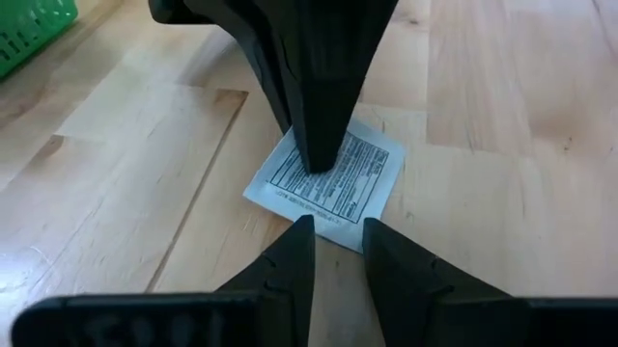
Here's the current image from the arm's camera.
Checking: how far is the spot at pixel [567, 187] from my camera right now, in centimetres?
11.8 centimetres
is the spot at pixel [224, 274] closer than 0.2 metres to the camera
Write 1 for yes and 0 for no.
1
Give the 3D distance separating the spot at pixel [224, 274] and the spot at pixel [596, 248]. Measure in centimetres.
12.7 centimetres
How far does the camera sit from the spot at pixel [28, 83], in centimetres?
17.6 centimetres
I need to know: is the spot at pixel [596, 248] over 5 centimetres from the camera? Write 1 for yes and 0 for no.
1
